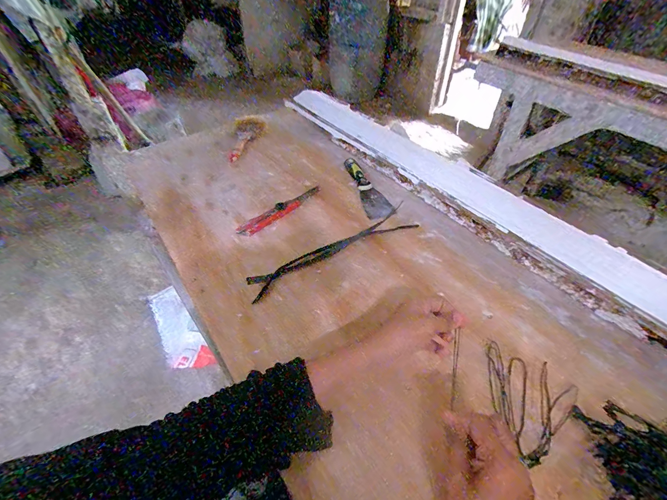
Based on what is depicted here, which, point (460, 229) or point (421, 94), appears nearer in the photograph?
point (460, 229)

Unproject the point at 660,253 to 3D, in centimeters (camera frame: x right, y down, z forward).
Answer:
(179.6, 2.0, 174.2)

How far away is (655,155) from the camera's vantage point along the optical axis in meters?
1.652

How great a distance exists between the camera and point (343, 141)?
2.445 feet

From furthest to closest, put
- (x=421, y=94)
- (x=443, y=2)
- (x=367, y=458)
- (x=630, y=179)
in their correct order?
(x=421, y=94), (x=443, y=2), (x=630, y=179), (x=367, y=458)

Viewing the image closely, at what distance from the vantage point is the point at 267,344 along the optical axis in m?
0.424

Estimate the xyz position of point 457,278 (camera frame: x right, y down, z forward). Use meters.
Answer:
(0.197, 0.046, 0.505)

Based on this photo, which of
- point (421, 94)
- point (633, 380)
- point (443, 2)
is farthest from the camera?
point (421, 94)

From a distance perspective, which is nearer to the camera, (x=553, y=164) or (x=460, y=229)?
(x=460, y=229)

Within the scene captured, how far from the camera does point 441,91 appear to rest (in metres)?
2.471

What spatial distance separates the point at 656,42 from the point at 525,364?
2041 millimetres

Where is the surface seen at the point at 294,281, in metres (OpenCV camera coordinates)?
(-0.061, 0.049, 0.493)

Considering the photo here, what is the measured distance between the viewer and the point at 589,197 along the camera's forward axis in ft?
6.187

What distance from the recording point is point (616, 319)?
439mm

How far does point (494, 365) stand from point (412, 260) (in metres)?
0.194

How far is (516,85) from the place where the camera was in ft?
3.923

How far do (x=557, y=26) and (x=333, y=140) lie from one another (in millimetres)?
1782

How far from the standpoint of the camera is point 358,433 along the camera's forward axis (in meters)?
0.353

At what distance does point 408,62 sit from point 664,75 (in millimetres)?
1503

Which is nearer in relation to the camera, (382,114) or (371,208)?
(371,208)

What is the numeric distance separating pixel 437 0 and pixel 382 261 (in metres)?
2.398

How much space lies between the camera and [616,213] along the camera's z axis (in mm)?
1842

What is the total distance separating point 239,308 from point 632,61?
7.342ft
